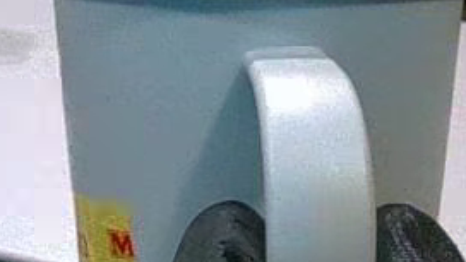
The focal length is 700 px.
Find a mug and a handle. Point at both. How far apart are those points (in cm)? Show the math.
Mug: at (281, 86), depth ~ 8.0 cm
Handle: at (316, 158), depth ~ 7.7 cm
Gap in the image plane ~ 0.9 cm
Depth gap = 8.0 - 7.7 = 0.3 cm
Straight-line distance = sqrt(gap in the image plane**2 + depth gap**2) = sqrt(0.9**2 + 0.3**2) = 0.9 cm
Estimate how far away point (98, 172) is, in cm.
11.7
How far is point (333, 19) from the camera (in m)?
0.101
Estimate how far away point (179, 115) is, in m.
0.107
